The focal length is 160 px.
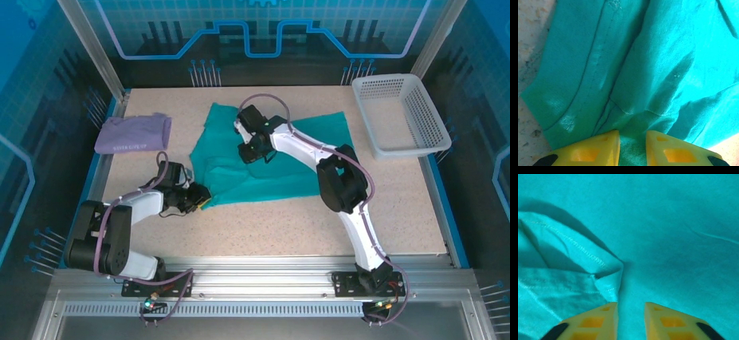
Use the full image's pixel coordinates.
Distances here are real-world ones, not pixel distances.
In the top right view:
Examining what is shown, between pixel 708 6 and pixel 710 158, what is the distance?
89 mm

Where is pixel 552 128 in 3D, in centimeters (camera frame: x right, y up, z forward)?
(-3.2, -1.9, 6.8)

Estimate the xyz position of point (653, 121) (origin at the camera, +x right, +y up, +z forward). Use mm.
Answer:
(15, -23, 97)

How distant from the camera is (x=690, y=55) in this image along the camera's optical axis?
100mm

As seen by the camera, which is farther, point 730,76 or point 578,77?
point 730,76

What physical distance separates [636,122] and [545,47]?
0.060m

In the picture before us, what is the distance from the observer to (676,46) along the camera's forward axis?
9.1 cm

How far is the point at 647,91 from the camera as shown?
8.8 centimetres

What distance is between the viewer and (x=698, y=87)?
0.122m

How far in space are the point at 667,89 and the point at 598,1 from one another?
0.203 ft

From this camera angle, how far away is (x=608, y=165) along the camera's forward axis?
6.3cm

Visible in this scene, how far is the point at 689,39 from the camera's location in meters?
0.096

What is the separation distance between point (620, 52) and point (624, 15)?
0.053 feet

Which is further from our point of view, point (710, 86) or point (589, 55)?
point (710, 86)

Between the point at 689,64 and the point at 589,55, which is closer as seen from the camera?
the point at 589,55

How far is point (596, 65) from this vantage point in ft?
0.236

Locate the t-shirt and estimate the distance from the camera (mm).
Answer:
[663, 62], 88 mm

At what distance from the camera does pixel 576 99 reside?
71 mm
